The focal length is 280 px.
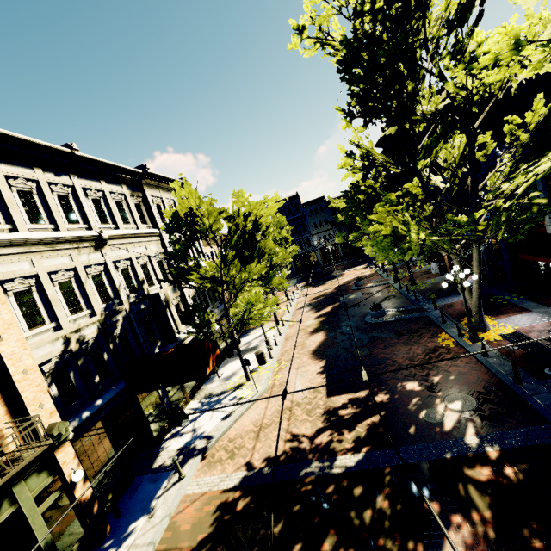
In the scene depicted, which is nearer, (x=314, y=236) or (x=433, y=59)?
(x=433, y=59)

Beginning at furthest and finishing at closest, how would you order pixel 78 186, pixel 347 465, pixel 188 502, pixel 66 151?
pixel 78 186 → pixel 66 151 → pixel 188 502 → pixel 347 465

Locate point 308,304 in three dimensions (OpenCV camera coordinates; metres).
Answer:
(3.52, 3.06, 29.22)

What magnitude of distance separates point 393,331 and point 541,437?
910 centimetres

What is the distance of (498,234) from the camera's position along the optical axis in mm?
10703

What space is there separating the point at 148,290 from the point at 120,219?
412cm

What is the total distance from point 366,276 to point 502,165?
21997 mm

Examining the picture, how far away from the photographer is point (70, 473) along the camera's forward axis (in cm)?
852

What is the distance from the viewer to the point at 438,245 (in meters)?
10.9

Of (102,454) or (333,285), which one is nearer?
(102,454)

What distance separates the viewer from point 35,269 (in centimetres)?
1001

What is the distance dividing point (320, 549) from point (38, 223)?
1421 centimetres

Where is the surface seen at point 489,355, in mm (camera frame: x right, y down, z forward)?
(8846, 3328, 11391)

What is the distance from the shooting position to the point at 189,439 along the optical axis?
41.6ft

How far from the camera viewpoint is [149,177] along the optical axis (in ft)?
58.9

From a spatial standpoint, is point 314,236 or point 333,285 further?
point 314,236

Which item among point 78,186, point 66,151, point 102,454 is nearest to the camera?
point 102,454

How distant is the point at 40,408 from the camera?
329 inches

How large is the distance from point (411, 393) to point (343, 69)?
1334 cm

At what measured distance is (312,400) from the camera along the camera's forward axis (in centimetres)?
1269

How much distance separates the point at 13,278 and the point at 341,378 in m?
13.9

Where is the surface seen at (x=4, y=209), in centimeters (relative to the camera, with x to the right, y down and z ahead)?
(-963, -234, 980)

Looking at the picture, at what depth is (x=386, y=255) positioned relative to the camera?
2295 centimetres
